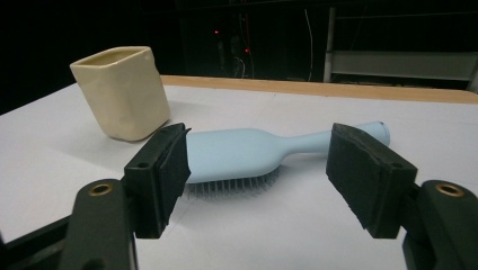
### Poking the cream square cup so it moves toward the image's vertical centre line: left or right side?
Left.

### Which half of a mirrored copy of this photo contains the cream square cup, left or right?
Right.

